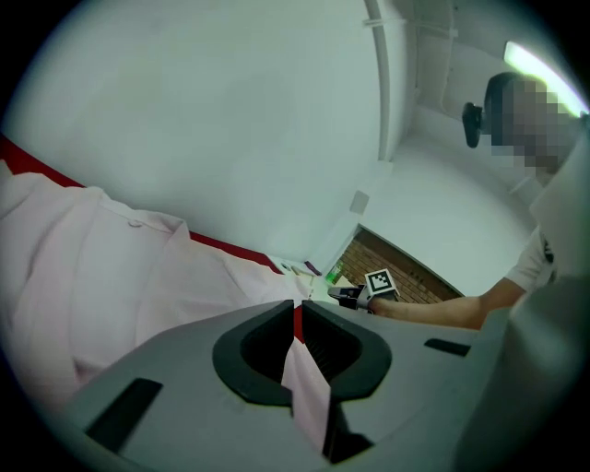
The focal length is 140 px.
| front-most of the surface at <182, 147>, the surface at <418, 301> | The surface at <182, 147> |
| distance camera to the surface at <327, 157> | 66 centimeters |
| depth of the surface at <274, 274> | 46 centimeters |
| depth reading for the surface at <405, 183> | 125 centimeters |
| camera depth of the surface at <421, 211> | 112 centimeters |
